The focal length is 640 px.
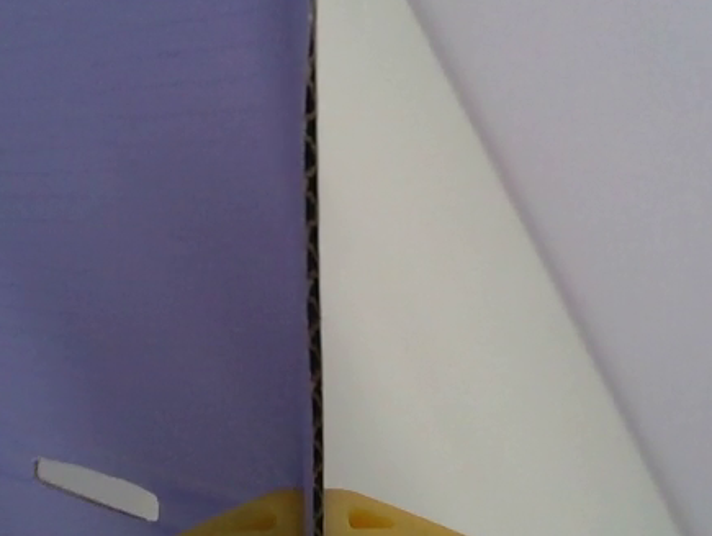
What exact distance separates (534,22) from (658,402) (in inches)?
12.17

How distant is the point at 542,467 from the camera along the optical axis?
42.1 centimetres

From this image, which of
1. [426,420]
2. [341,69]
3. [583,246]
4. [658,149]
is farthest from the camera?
[583,246]

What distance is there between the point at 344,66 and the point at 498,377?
8.61 inches

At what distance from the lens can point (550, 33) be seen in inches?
17.91

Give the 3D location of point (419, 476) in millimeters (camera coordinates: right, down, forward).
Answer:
(33, 108, 332)

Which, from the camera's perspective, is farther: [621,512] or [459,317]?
[621,512]

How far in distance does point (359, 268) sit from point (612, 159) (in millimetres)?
228

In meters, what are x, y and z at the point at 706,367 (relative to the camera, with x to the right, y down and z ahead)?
(0.260, 0.075, 0.495)

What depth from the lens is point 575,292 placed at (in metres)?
0.523

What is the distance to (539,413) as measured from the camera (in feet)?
1.440

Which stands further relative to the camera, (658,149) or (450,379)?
(658,149)

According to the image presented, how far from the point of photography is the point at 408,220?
0.398 metres

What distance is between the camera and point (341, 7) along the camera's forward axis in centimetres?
41.9

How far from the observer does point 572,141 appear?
1.566 feet

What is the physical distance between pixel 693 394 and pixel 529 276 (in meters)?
0.158

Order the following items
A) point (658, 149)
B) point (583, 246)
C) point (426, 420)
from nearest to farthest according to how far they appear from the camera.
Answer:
point (426, 420)
point (658, 149)
point (583, 246)

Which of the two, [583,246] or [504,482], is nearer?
[504,482]

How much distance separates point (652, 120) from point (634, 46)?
0.050m

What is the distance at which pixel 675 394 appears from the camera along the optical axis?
1.690 ft

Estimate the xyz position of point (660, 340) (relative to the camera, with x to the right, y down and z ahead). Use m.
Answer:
(0.231, 0.055, 0.504)

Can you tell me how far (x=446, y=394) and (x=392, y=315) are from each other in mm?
57

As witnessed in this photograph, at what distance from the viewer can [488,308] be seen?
1.422ft
